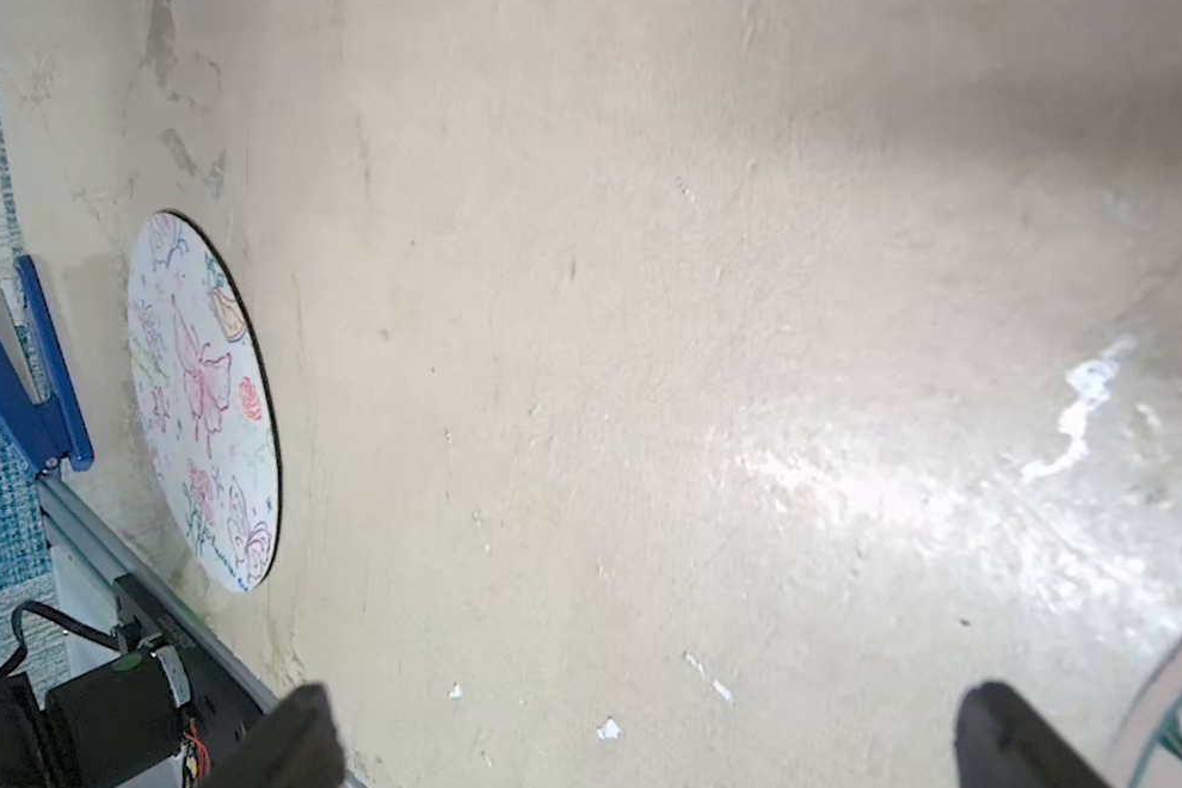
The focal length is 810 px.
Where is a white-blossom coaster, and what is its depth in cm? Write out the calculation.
Position in the image: (204, 406)
Opposite edges: (170, 211), (235, 588)
Apparent size = sqrt((235 - 170)**2 + (588 - 211)**2) = 383 px
True size ~ 18.3 cm
Distance = focal length * true size / apparent size = 810 * 18.3 / 383 = 38.7 cm
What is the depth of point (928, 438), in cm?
15.8
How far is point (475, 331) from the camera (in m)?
0.248
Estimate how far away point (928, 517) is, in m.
0.161
